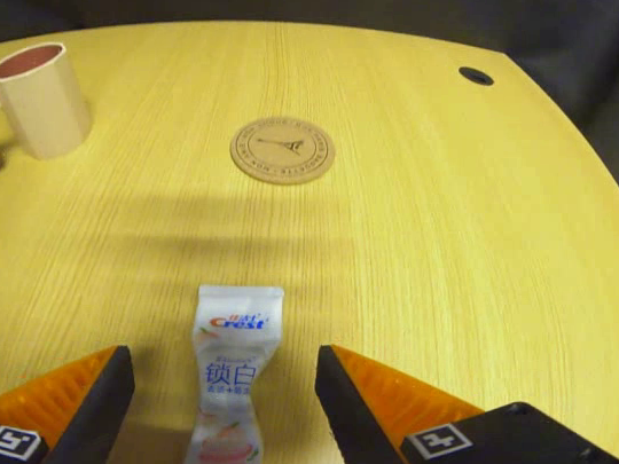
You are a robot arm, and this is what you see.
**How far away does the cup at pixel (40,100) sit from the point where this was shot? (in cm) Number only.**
22.6

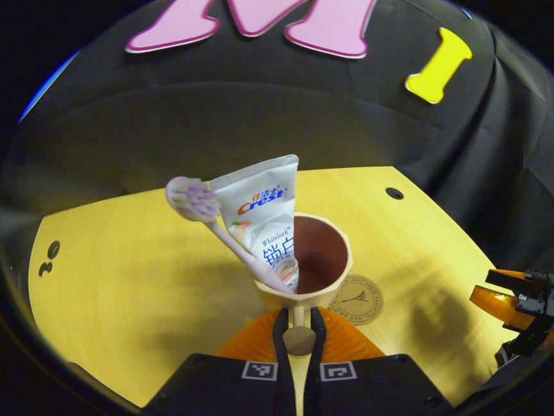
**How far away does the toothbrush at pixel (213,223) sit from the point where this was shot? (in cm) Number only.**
9.5

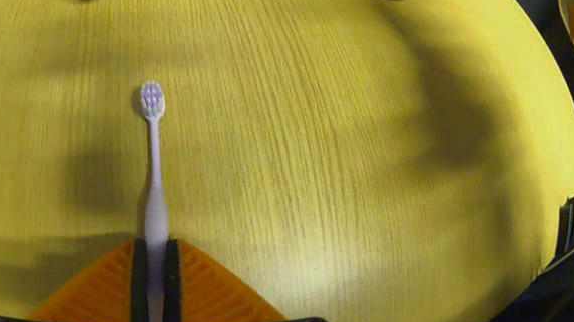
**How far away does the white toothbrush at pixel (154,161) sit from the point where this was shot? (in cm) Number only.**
14.3

